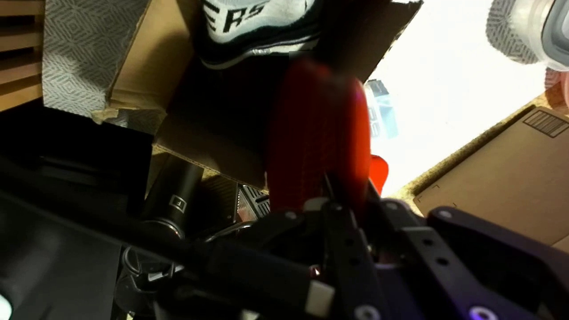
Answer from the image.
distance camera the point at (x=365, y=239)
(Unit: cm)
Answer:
about 10.0 cm
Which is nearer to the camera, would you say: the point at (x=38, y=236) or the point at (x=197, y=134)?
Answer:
the point at (x=197, y=134)
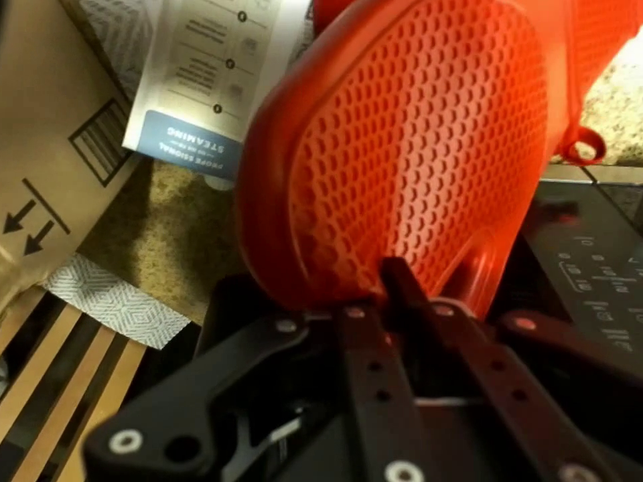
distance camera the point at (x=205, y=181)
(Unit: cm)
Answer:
about 41.5 cm
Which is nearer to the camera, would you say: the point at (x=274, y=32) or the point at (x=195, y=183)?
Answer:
the point at (x=274, y=32)
